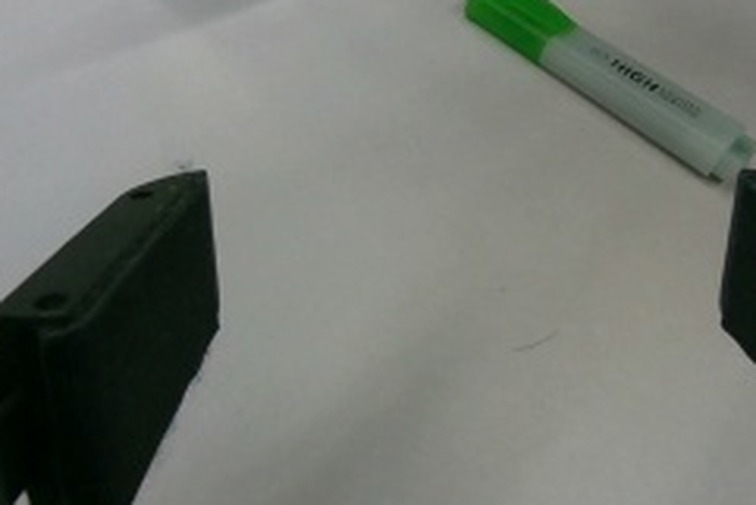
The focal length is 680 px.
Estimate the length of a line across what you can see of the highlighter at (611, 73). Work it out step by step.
Actual size ≈ 2.2 cm
Endpoints: (593, 102), (624, 55)
Size in the image = √((624 - 593)² + (102 - 55)²) = 56 px
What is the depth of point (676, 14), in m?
0.32
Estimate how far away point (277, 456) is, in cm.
14.8
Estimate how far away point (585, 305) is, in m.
0.19
